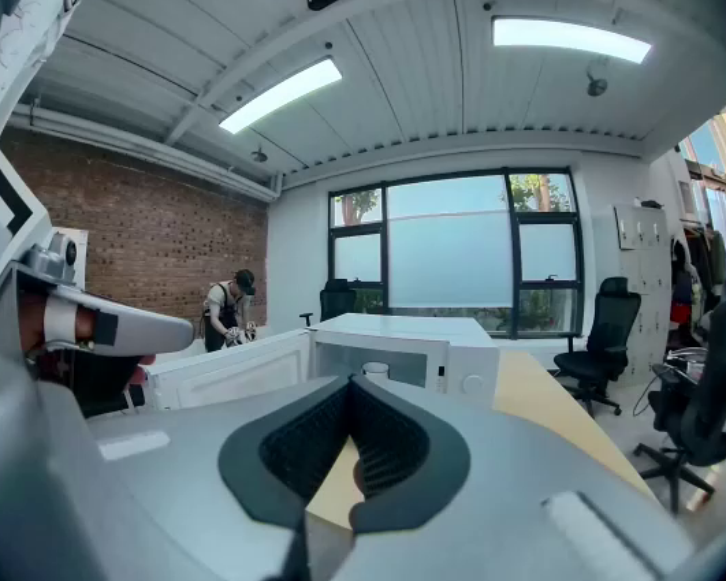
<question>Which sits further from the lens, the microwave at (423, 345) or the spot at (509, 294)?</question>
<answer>spot at (509, 294)</answer>
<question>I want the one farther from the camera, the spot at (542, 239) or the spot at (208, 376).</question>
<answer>spot at (542, 239)</answer>
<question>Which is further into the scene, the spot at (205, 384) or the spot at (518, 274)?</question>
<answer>spot at (518, 274)</answer>
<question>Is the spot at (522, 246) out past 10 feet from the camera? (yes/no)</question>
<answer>No</answer>
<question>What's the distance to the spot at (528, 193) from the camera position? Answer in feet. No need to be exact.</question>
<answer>7</answer>
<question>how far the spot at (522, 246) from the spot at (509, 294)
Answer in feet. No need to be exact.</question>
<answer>2</answer>
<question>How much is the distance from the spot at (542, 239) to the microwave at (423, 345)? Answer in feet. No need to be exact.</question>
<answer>9</answer>
